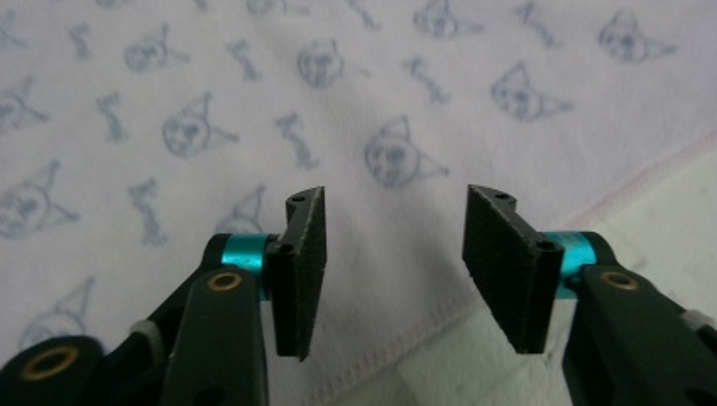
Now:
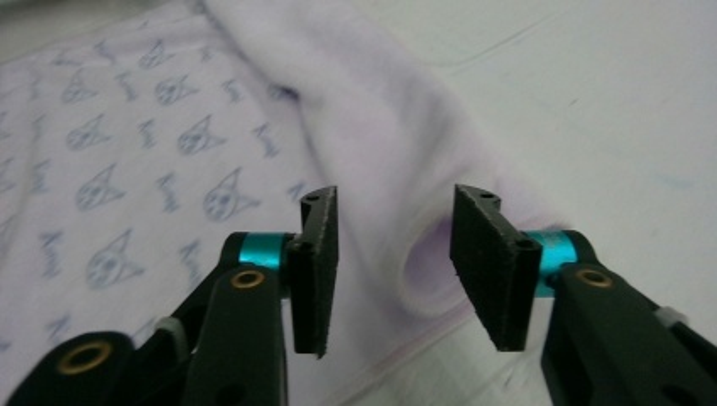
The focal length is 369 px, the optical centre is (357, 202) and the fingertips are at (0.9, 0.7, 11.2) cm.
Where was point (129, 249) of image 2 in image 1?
[57, 187]
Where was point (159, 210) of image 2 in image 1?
[99, 139]
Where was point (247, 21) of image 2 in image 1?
out of view
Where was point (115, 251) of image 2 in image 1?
[37, 189]
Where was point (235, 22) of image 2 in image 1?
out of view
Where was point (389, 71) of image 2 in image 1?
out of view
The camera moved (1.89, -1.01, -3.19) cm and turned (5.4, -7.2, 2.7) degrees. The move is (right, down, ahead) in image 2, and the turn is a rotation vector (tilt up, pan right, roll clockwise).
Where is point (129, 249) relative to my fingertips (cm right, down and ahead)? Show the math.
Match in image 1: (57, 187)
Lens distortion: small
Corrected for the turn = (57, 187) rotated by (-5.4, 7.2, -2.7) degrees = (127, 234)
Parallax in y = 234 - 249 = -15 px
Pixels from centre = 234 - 202 = 32 px
Depth = (focal length × move down - pixels from centre × move ahead) / parallax = (369 × (-1.01) - 32 × (-3.19)) / (-15) = (-372.69 - (-102.08)) / (-15) = -270.61 / (-15) = 18.0 cm
Right of the camera = (x - centre x) × depth / focal length = (129 - 357) × 18.0 / 369 = -11.1 cm
Down from the camera = (y - centre y) × depth / focal length = (249 - 202) × 18.0 / 369 = 2.3 cm
From the fingertips = (right, down, depth) - fingertips = (-11.1, 2.3, 18.0) - (0.9, 0.7, 11.2) = (-12.0, 1.6, 6.8) cm
Between the fingers? no
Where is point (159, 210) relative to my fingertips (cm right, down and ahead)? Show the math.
Match in image 1: (99, 139)
Lens distortion: small
Corrected for the turn = (99, 139) rotated by (-5.4, 7.2, -2.7) degrees = (163, 188)
Parallax in y = 188 - 210 = -22 px
Pixels from centre = 188 - 202 = -14 px
Depth = (focal length × move down - pixels from centre × move ahead) / parallax = (369 × (-1.01) - (-14) × (-3.19)) / (-22) = (-372.69 - 44.66) / (-22) = -417.35 / (-22) = 19.0 cm
Right of the camera = (x - centre x) × depth / focal length = (159 - 357) × 19.0 / 369 = -10.2 cm
Down from the camera = (y - centre y) × depth / focal length = (210 - 202) × 19.0 / 369 = 0.4 cm
From the fingertips = (right, down, depth) - fingertips = (-10.2, 0.4, 19.0) - (0.9, 0.7, 11.2) = (-11.1, -0.3, 7.8) cm
Between the fingers? no
